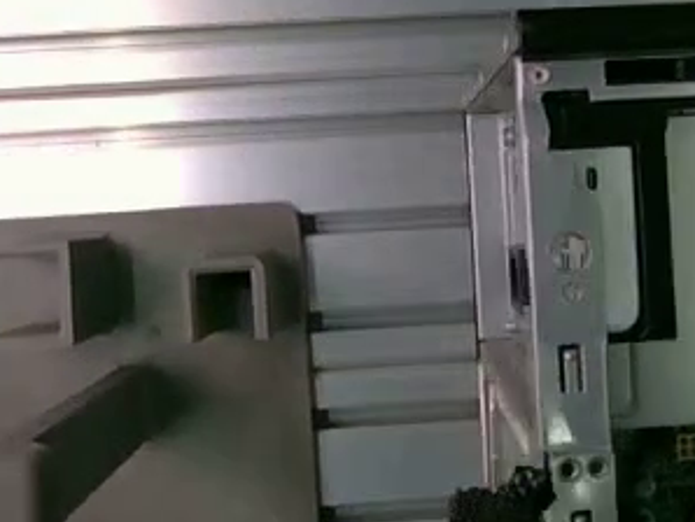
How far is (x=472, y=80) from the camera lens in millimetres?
372

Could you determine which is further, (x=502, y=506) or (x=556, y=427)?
(x=556, y=427)

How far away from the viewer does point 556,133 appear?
20.8 cm

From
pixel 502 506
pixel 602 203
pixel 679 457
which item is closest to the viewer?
pixel 502 506

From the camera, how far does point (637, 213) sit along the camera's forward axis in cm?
20.9

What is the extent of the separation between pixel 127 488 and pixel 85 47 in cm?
17.7

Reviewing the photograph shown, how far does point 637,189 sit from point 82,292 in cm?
21.9

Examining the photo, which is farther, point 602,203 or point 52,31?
point 52,31

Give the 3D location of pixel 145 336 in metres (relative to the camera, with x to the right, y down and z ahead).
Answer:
(-0.079, 0.029, 0.381)

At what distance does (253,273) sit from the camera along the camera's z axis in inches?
13.44

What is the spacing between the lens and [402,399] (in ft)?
1.260

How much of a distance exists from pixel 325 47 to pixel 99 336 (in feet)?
0.480

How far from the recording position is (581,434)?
0.694 feet

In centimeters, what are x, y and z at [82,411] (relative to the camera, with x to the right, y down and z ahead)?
(-8.3, 4.7, 30.6)

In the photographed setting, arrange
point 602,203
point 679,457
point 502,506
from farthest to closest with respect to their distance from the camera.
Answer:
point 679,457, point 602,203, point 502,506

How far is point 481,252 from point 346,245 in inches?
2.17

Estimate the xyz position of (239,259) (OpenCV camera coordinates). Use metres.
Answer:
(-0.038, -0.001, 0.340)

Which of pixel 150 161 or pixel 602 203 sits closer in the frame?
pixel 602 203

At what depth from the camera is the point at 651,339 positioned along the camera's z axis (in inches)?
8.38

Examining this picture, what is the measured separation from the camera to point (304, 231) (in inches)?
15.03

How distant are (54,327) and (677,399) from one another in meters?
0.241

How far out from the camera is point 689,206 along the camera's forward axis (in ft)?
0.721

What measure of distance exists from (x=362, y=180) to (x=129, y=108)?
99mm
